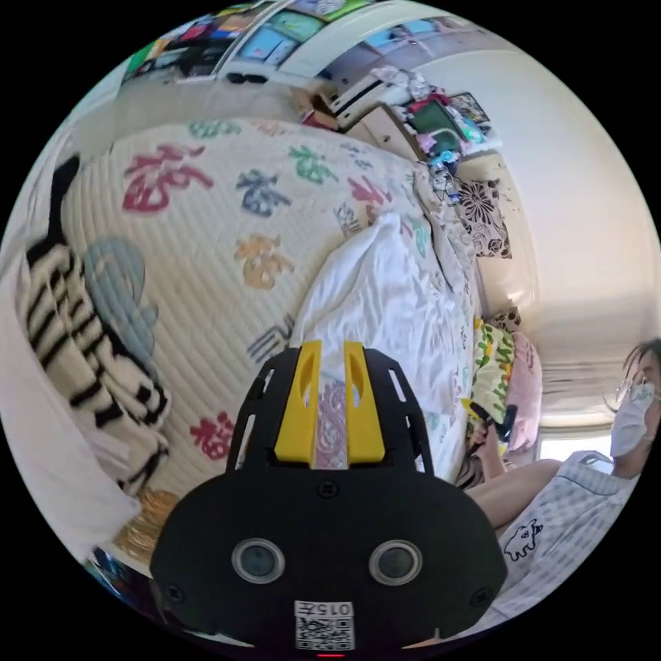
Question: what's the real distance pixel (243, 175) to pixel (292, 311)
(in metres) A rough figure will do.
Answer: approx. 0.20 metres

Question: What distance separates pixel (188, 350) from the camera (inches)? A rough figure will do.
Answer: approx. 6 inches

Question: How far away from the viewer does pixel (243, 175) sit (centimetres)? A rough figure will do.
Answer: approx. 19 centimetres

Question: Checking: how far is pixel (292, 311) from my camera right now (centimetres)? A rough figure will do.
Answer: approx. 22 centimetres

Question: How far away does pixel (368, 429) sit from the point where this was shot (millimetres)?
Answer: approx. 69 millimetres

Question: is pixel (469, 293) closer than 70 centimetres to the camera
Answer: no

